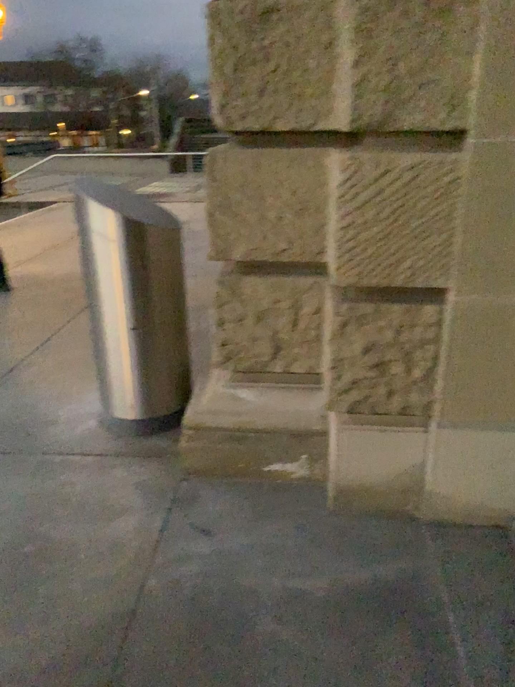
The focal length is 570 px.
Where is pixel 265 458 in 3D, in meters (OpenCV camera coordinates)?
(0.04, 0.55, 2.57)

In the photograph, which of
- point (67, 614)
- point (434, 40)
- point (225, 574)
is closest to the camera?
point (434, 40)

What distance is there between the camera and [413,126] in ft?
6.04

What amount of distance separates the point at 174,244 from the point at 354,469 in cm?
136

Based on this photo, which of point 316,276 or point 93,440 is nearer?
point 316,276

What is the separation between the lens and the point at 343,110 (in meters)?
1.85

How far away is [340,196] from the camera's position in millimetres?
1917

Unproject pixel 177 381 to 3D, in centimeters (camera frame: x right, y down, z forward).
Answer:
(-42, 24, 302)

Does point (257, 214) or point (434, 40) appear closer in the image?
point (434, 40)

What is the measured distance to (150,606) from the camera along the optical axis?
6.32 feet

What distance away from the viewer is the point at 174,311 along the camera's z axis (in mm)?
2857

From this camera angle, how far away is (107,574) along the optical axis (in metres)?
2.06

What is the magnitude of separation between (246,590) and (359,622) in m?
0.40

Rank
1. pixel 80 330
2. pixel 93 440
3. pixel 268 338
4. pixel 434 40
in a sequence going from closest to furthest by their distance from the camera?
pixel 434 40
pixel 268 338
pixel 93 440
pixel 80 330

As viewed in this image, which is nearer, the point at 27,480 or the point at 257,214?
the point at 257,214

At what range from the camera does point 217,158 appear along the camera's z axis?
2.31m

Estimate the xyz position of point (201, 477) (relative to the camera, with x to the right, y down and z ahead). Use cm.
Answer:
(-25, 65, 260)

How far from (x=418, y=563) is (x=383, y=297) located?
3.24 feet

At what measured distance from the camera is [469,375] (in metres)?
2.07

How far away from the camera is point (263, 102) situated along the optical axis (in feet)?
7.09

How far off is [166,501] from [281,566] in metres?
0.61

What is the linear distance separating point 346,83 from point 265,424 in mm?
1421

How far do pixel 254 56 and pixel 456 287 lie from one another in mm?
1119
